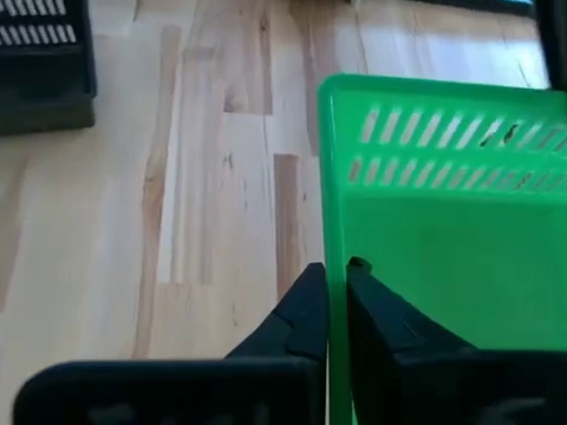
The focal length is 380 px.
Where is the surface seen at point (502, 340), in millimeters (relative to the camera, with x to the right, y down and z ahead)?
(94, 55, 162)

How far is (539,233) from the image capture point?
179 mm

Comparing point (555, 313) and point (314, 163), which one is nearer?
point (555, 313)

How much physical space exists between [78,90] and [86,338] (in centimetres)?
20.1

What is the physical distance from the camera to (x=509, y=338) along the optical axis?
16.3 cm

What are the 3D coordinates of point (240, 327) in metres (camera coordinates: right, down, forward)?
(-0.031, 0.083, 0.279)

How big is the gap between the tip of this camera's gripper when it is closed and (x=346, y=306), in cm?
2.1

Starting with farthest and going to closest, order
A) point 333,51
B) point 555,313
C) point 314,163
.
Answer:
point 333,51, point 314,163, point 555,313

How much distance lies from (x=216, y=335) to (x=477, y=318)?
0.579ft

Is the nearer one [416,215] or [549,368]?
[549,368]

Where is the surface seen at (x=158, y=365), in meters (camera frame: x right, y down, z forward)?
(-0.011, 0.014, 0.035)

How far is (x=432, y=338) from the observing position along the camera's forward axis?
0.209 ft

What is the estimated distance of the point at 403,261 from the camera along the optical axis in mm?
168

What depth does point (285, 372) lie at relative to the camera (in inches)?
1.36

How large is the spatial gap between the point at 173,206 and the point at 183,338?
101 millimetres

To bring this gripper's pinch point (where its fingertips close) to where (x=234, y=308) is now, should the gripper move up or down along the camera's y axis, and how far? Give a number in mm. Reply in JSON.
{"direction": "down", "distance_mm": 52}

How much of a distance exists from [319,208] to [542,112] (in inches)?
7.90

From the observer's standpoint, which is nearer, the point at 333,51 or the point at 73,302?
the point at 73,302

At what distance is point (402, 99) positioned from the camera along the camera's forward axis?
0.135 m

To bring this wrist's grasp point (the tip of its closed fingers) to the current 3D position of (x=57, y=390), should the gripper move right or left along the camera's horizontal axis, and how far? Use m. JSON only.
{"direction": "left", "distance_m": 0.034}

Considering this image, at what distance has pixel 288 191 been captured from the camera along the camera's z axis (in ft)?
1.074

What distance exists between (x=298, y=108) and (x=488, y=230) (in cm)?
22.9

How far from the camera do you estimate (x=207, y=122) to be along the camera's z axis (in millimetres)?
338

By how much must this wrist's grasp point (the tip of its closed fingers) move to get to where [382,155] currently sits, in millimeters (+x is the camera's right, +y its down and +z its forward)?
(28, -43, 52)

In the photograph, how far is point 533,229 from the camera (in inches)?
7.07

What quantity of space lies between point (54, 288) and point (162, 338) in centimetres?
8.1

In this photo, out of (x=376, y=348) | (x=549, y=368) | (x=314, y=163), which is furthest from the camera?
(x=314, y=163)
